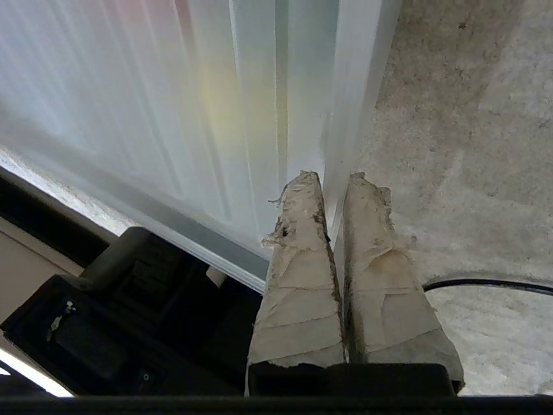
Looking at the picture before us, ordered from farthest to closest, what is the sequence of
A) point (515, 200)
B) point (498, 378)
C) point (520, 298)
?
1. point (498, 378)
2. point (520, 298)
3. point (515, 200)

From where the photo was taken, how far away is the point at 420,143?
8.21 inches

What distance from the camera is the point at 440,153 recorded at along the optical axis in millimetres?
207

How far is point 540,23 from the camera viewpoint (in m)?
0.133

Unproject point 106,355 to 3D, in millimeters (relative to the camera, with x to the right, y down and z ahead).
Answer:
(-185, 162, 416)

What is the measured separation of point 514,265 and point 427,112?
136 mm

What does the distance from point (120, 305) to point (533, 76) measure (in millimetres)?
460

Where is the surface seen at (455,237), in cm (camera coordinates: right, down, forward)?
(12.9, 2.2, 25.8)

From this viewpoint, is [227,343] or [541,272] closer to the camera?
[541,272]

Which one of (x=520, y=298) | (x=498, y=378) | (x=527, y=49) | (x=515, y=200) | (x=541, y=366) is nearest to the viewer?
(x=527, y=49)

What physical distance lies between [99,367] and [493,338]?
40.7 cm

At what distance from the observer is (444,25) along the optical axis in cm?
15.2

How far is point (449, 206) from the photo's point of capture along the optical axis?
0.236 m

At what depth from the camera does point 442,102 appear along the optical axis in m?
0.180

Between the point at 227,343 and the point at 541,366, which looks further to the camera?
the point at 227,343

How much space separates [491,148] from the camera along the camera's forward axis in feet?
0.610

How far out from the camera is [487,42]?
148mm

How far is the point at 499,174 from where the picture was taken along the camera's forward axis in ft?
0.641

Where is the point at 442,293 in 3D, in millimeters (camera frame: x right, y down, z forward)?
(151, 78, 326)

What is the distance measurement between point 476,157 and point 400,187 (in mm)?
60

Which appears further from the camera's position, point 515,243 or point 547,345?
point 547,345

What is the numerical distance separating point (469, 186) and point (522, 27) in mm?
97

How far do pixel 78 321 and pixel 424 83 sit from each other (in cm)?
44.8
